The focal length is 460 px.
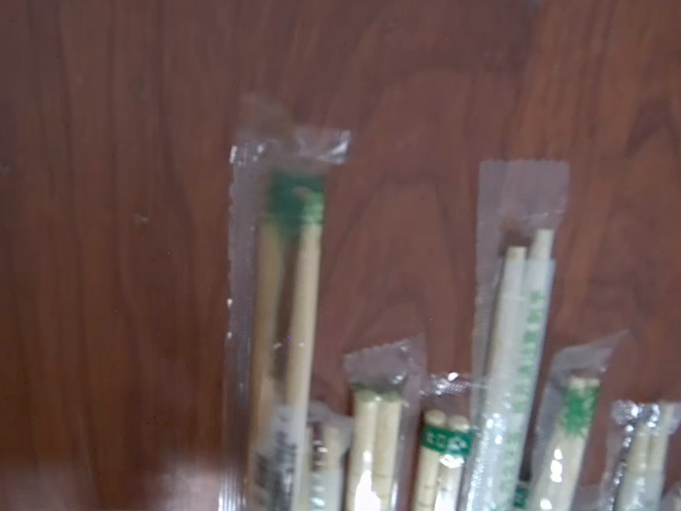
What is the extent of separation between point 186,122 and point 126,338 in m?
0.043

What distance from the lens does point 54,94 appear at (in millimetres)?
81

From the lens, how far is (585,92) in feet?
0.412

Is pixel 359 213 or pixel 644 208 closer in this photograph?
pixel 359 213

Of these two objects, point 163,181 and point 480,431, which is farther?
point 480,431

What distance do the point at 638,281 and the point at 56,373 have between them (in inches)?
5.83

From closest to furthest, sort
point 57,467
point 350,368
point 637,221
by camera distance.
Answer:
point 57,467
point 350,368
point 637,221

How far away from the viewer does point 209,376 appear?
0.099 m

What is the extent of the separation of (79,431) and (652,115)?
15.2 centimetres

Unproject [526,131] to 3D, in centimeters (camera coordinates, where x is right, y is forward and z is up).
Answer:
(4.1, 12.1, 2.6)

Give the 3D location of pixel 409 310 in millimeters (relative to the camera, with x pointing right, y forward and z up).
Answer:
(16, 116, -13)

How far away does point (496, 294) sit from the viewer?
0.125 metres

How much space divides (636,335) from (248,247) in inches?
4.42

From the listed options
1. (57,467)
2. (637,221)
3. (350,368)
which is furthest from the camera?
(637,221)

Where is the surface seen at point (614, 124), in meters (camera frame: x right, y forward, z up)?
(0.064, 0.130, 0.028)

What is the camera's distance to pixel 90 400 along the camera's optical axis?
89 millimetres

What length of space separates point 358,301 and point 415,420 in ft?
0.116

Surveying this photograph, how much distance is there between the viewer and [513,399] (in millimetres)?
130

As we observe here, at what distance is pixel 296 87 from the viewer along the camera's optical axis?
0.324 ft

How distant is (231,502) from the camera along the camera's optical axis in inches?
4.14

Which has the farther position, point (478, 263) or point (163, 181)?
point (478, 263)

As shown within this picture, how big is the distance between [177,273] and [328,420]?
0.050 meters

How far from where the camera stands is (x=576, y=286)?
13.4cm
